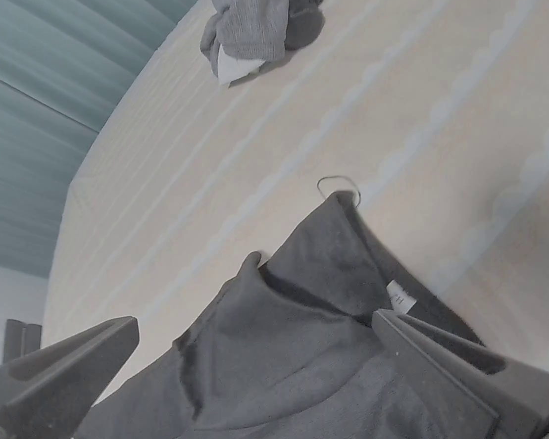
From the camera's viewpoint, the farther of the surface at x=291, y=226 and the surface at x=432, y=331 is the surface at x=291, y=226.
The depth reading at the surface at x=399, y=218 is 16.3 cm.
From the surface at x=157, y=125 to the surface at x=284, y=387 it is 52.6 cm.
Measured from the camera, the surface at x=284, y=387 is 15.9 cm away.
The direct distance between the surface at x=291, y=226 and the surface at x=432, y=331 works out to 14.8 cm.
